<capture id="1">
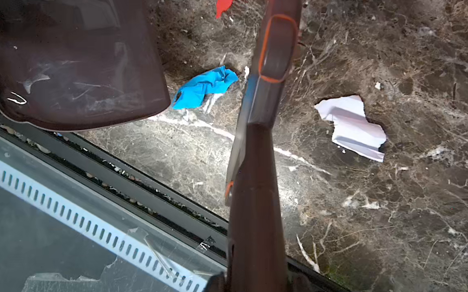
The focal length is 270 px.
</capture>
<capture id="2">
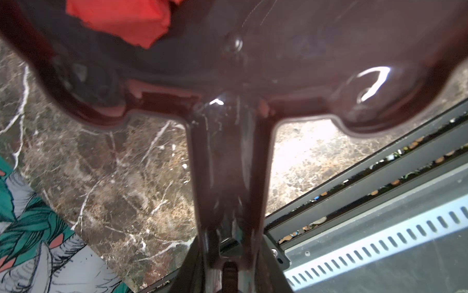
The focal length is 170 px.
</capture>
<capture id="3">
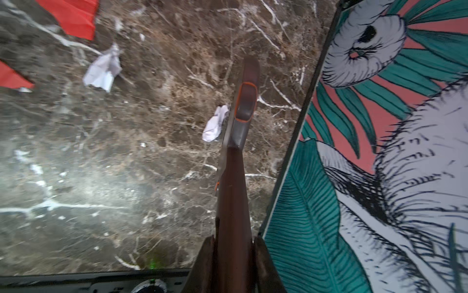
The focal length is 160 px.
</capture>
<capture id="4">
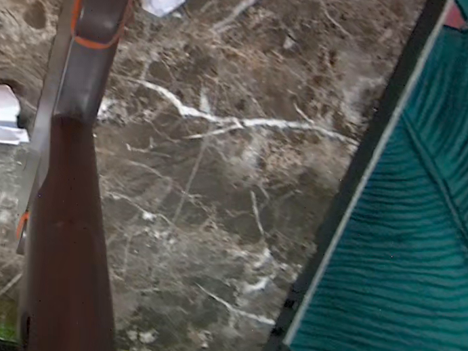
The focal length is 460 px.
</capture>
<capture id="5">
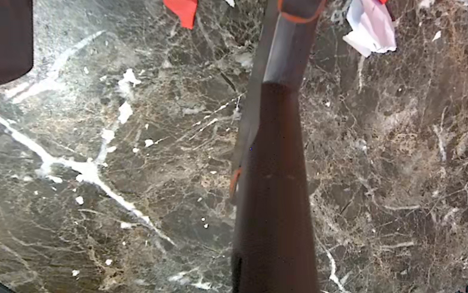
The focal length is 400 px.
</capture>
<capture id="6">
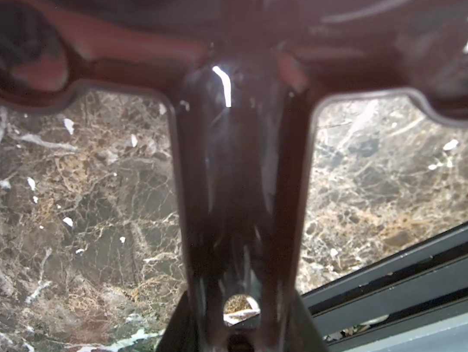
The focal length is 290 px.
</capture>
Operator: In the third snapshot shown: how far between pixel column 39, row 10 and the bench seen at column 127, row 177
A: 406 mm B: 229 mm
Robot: B: 229 mm
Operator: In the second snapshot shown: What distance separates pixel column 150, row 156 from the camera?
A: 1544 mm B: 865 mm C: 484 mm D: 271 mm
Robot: D: 271 mm
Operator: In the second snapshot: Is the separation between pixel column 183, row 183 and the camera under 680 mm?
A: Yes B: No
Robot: A: Yes
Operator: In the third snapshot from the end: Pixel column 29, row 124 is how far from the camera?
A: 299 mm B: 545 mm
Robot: A: 299 mm
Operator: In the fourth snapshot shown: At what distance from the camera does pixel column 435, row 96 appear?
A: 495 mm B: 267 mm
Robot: A: 495 mm
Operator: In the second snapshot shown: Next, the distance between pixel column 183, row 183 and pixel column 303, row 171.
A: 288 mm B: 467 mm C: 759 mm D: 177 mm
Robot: D: 177 mm
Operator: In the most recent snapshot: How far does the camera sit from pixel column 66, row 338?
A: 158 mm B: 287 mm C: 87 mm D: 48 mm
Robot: B: 287 mm
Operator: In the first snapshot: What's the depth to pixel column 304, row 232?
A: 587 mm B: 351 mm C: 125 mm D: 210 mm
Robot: B: 351 mm
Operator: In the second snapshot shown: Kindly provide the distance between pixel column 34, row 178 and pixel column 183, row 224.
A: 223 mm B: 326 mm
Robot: B: 326 mm
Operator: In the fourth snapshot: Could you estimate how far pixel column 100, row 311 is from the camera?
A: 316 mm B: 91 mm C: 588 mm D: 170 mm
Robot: B: 91 mm
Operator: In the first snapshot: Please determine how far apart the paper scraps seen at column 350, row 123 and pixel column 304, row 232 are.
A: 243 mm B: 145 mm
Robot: B: 145 mm
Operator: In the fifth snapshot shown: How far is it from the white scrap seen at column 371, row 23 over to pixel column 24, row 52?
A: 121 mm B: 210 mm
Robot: B: 210 mm
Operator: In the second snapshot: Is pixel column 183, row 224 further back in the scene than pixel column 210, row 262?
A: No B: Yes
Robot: B: Yes
